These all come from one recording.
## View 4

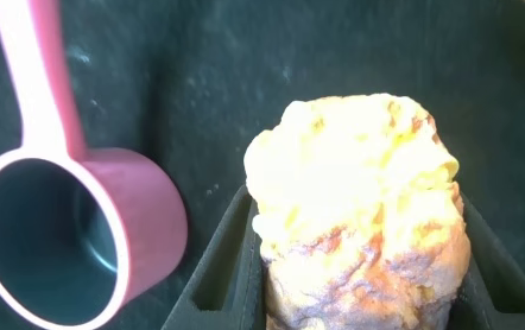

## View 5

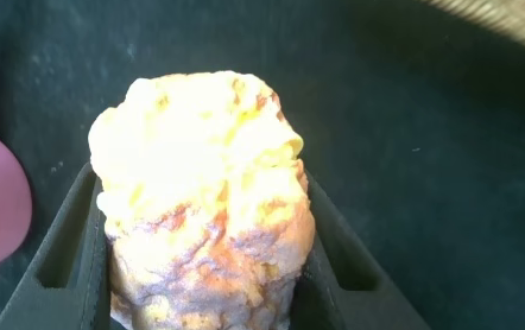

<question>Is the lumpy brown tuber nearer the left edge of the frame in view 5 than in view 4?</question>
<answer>yes</answer>
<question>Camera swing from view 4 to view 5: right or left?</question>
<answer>right</answer>
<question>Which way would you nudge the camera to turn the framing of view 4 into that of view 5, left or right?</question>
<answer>right</answer>
